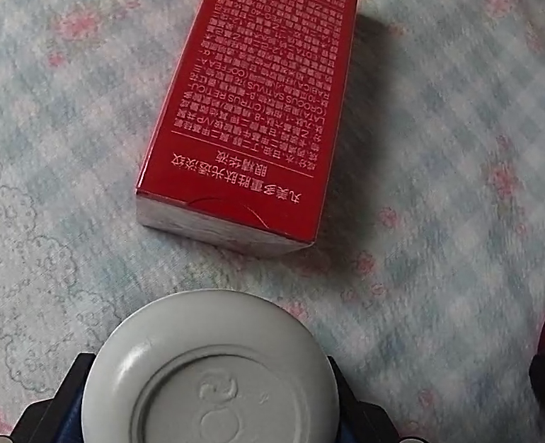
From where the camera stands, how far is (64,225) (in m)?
0.116

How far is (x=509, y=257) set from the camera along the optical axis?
0.142 metres

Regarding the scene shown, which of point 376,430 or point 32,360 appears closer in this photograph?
point 376,430

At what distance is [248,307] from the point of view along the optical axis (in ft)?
0.268

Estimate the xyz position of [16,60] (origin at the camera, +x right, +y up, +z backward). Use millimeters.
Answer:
(-83, 56, -121)

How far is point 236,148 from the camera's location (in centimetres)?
9.2

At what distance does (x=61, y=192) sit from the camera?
0.384ft

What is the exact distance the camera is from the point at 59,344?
110mm

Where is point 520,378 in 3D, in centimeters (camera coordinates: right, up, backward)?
(9.4, -5.5, -13.5)

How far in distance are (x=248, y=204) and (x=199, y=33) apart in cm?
4.2

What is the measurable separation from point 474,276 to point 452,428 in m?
0.052

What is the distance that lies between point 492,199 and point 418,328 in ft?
0.181

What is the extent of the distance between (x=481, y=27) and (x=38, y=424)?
0.685 ft

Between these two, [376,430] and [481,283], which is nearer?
[376,430]

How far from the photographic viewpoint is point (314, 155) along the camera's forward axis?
0.097 metres

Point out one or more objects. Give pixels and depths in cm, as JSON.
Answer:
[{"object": "grey jar", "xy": [211, 416], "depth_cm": 7.5}]

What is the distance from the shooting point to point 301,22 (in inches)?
4.00

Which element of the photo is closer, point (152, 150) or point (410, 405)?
point (152, 150)
